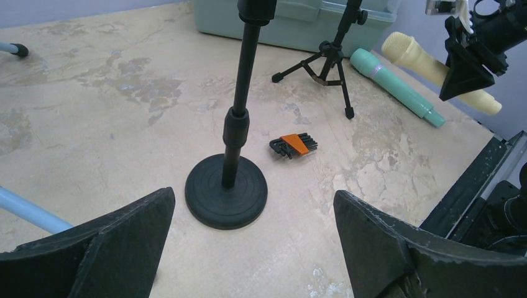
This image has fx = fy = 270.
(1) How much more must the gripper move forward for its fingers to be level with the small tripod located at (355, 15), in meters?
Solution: 0.365 meters
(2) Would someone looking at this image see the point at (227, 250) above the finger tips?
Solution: No
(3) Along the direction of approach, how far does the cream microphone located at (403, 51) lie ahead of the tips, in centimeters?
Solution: 32.6 centimeters
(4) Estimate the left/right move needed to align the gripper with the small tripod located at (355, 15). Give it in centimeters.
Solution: 15.0 centimeters right
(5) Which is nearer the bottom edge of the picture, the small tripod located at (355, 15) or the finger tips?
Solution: The finger tips
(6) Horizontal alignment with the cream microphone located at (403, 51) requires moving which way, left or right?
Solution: Right
